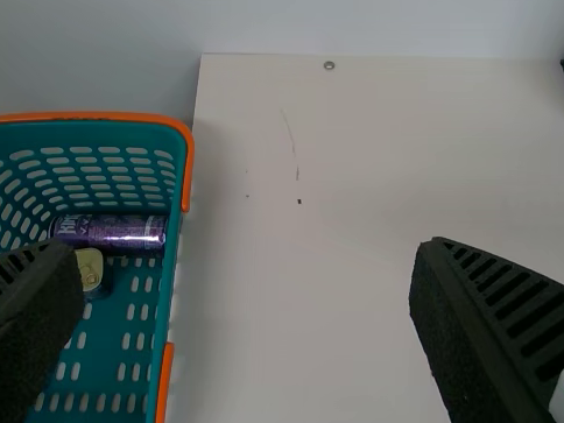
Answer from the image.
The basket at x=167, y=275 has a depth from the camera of 398 millimetres.
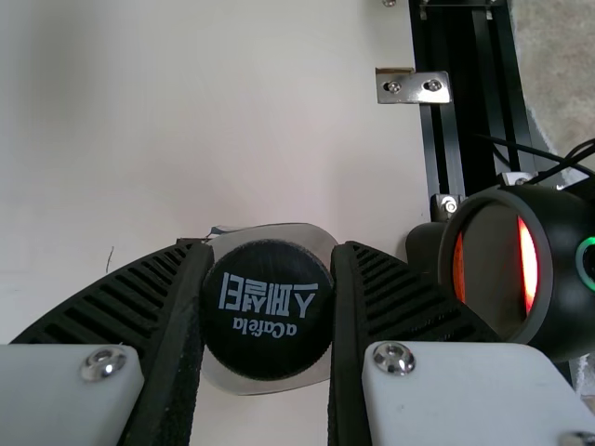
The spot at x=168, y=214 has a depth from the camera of 315 millimetres.
